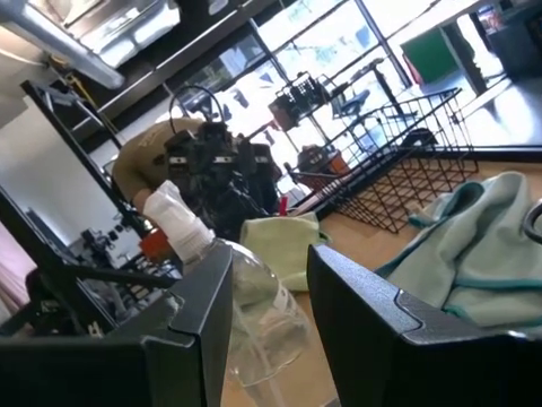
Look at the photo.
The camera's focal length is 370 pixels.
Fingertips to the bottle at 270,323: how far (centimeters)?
~20 centimeters
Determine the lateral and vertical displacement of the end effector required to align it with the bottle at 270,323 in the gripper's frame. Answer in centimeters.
1 centimeter right and 14 centimeters down
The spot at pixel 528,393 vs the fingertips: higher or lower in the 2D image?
lower
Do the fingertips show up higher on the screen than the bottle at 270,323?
yes
